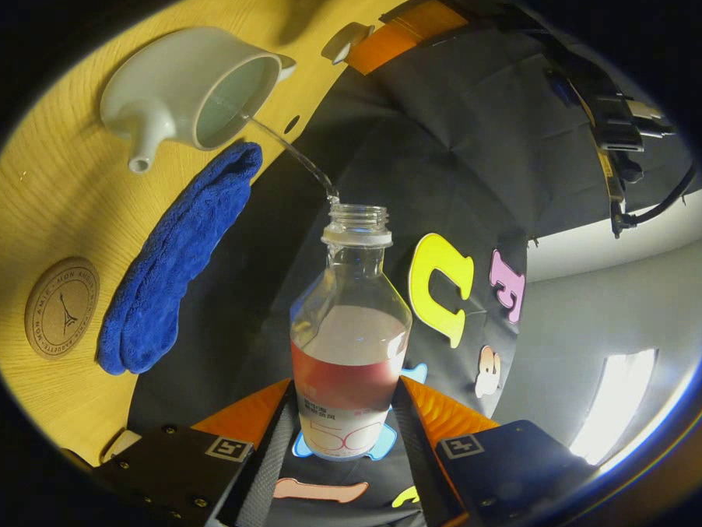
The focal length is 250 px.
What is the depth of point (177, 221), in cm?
21.1
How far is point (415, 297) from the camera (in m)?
0.67
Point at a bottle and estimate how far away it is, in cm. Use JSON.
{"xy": [350, 314], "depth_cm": 10.0}
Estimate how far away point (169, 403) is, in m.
0.32
